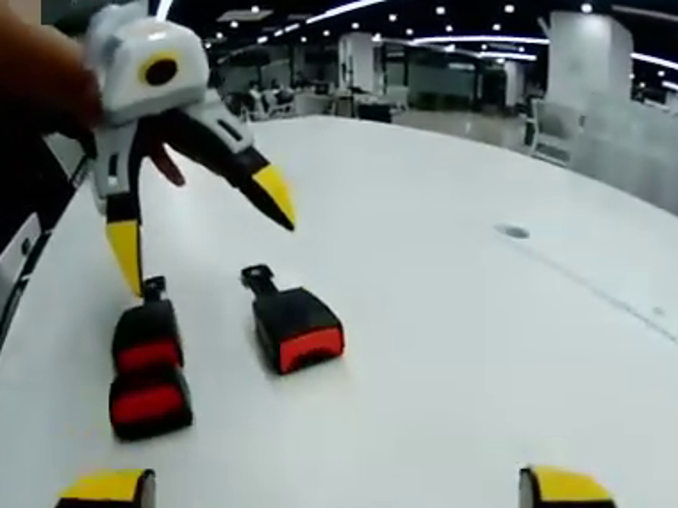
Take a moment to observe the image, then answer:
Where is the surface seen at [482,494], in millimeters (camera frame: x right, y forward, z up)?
(77, 156, -121)

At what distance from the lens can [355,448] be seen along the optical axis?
0.187 metres

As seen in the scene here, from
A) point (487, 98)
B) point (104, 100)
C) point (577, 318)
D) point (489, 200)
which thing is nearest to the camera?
point (104, 100)

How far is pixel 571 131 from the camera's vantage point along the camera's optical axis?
2.356 meters

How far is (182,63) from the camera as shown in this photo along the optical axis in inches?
8.29

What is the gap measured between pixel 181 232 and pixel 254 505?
0.395 meters

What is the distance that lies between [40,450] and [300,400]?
183 millimetres

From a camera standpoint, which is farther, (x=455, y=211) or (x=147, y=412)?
(x=455, y=211)

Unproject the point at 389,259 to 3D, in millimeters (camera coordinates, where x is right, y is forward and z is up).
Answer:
(53, 389, -5)

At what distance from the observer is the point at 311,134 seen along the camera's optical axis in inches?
47.27

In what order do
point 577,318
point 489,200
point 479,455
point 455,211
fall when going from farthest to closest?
point 489,200
point 455,211
point 577,318
point 479,455

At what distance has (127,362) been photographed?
8.41 inches

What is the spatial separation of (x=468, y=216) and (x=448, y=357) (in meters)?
0.307

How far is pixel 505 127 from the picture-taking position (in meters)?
5.042

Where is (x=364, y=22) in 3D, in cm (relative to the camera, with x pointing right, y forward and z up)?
(48.5, 566.2, 405.6)

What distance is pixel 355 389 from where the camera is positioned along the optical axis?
22.8 centimetres

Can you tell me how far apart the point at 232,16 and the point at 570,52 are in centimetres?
518.7

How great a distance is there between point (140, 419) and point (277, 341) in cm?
9.9

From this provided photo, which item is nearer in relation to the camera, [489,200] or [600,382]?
[600,382]

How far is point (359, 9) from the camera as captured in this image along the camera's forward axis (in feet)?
18.156

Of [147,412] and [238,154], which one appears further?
[238,154]

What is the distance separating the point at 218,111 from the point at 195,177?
535mm

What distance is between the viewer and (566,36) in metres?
3.759
